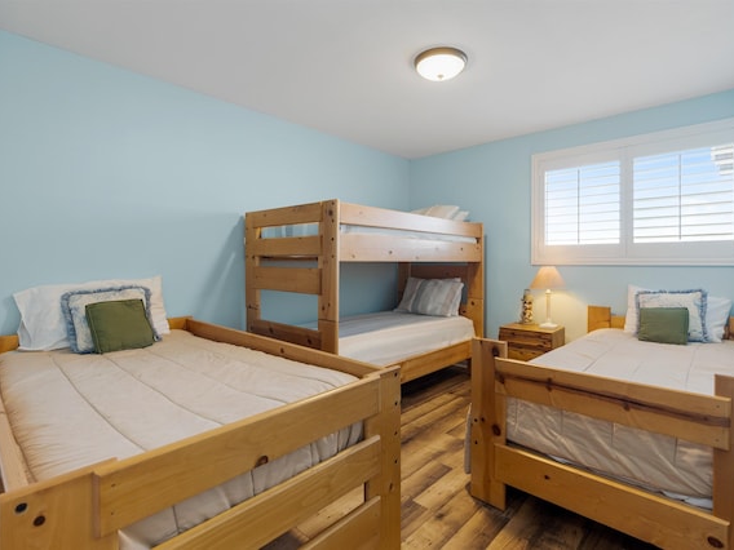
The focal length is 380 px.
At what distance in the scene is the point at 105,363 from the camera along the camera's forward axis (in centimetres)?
180

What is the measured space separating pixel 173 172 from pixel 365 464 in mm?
2281

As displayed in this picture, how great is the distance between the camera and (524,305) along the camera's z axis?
3.40m

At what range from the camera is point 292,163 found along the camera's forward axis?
3.30m

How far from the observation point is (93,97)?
230 cm

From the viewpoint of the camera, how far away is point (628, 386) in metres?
1.34

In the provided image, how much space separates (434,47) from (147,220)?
2045 millimetres

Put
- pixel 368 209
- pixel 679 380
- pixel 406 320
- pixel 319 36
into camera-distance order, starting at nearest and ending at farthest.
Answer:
1. pixel 679 380
2. pixel 319 36
3. pixel 368 209
4. pixel 406 320

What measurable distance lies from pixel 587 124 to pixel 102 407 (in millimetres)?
3741

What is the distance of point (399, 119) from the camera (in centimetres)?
318

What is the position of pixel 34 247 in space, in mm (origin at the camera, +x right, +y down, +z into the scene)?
(-1794, -150, 2131)

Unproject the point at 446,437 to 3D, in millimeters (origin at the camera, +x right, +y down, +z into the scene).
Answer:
(505, 1023, 2396)

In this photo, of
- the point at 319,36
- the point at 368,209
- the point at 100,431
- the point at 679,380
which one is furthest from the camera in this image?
the point at 368,209

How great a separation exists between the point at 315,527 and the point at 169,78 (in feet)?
8.99

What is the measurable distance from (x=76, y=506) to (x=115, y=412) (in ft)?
1.70

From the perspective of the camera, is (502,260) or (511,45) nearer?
(511,45)

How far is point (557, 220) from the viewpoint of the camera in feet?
11.0

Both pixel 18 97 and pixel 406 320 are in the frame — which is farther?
pixel 406 320

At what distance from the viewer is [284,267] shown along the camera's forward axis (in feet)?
8.62

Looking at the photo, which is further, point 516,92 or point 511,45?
point 516,92

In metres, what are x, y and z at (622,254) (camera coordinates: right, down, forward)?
(2.05, -0.16, 2.99)

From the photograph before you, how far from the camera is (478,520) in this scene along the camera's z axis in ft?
5.35

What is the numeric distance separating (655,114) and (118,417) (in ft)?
12.4
